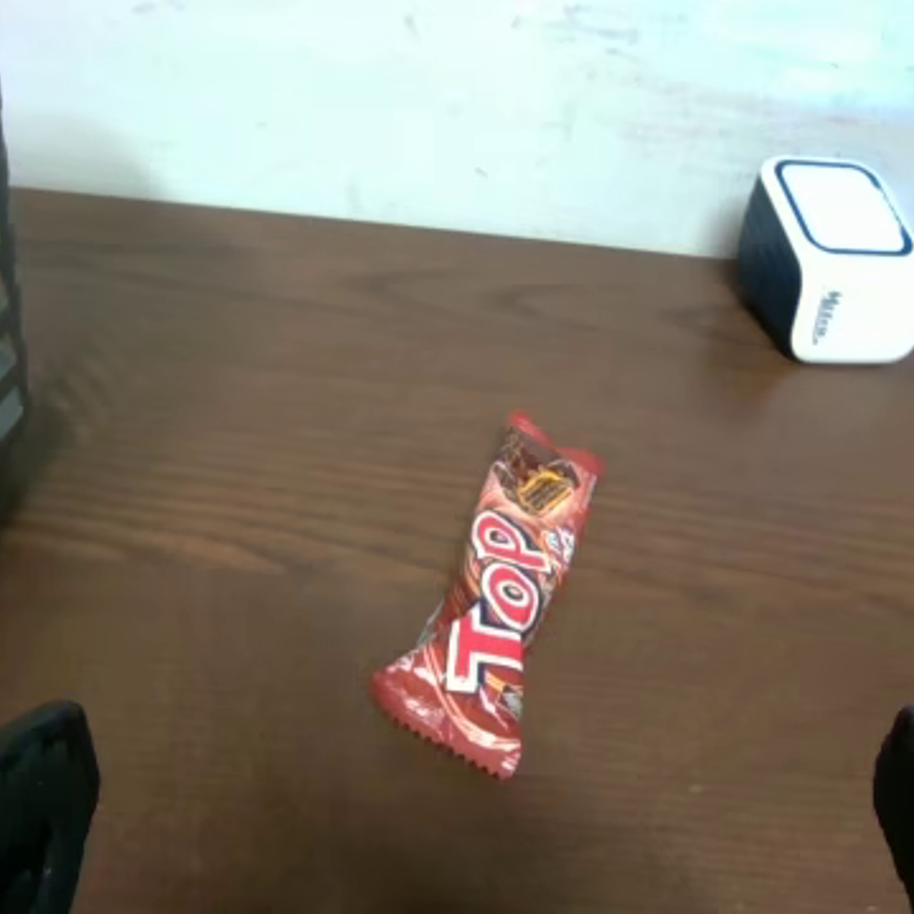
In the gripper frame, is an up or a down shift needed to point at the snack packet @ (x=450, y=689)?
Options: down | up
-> down
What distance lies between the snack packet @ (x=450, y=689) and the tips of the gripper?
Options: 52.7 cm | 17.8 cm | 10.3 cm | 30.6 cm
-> 17.8 cm
